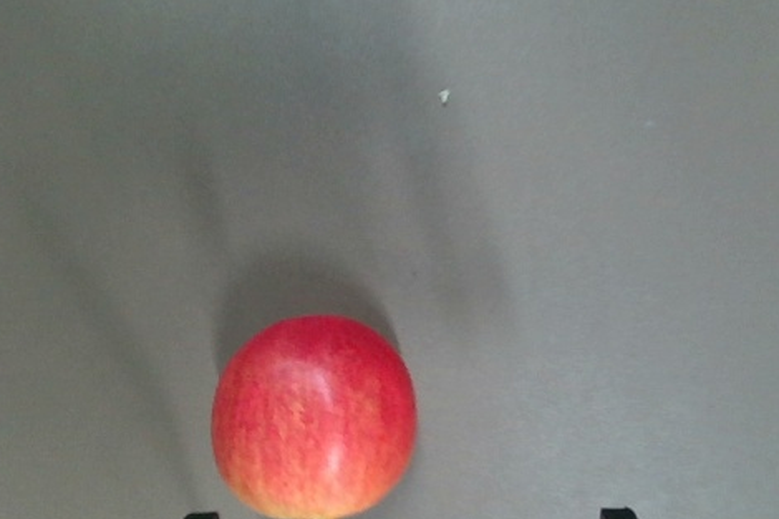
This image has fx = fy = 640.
the pomegranate width, estimated:
75 millimeters
the pomegranate depth value:
213 millimeters
